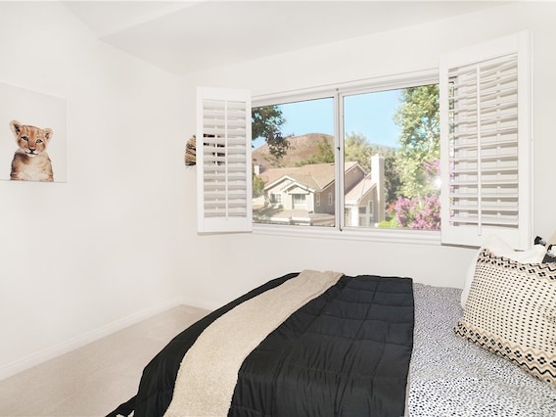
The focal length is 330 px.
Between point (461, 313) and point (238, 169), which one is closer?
point (461, 313)

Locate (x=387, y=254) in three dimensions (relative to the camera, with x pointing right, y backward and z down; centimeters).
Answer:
(88, -270, 38)

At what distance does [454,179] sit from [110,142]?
2.79m

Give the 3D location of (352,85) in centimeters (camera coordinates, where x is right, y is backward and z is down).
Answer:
(63, -281, -103)

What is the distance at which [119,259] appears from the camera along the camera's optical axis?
3.05 meters

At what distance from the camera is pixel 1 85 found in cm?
216

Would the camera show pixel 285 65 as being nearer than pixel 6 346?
No

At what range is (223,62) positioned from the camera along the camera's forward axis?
3.28 meters

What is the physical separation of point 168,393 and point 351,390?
681 mm

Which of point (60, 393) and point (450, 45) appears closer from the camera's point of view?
point (60, 393)

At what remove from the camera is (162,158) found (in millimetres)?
3491

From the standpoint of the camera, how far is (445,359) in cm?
118

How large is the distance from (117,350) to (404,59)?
10.4 ft

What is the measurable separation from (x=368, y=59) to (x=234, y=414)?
2.66 meters

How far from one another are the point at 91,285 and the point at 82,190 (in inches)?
31.4

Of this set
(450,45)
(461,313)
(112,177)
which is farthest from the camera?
(112,177)

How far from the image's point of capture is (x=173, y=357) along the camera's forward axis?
128 centimetres

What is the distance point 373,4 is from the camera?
2.32 m

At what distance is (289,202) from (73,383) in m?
2.18

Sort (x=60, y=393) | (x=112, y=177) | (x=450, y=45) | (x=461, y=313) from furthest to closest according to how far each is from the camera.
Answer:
1. (x=112, y=177)
2. (x=450, y=45)
3. (x=60, y=393)
4. (x=461, y=313)

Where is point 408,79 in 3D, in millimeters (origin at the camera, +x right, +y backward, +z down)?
(1032, -2639, -1017)

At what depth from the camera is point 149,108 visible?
3.33 meters

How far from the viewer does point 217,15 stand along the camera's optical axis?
8.19ft
